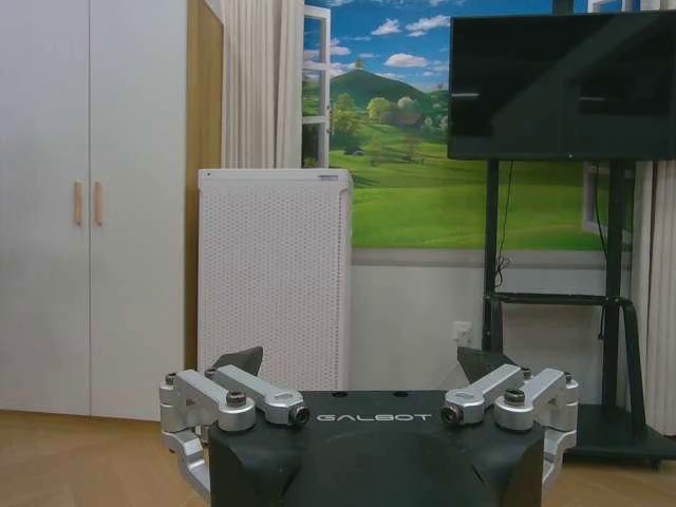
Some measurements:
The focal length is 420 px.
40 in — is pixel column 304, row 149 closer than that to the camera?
Nope.
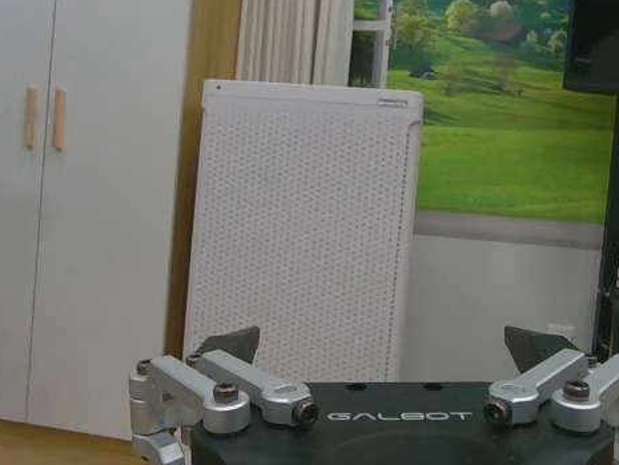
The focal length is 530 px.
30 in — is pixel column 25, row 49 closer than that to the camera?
Nope.
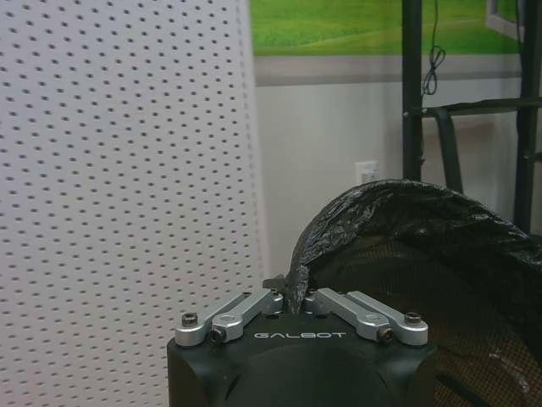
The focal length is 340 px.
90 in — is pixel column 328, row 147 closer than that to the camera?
Yep.
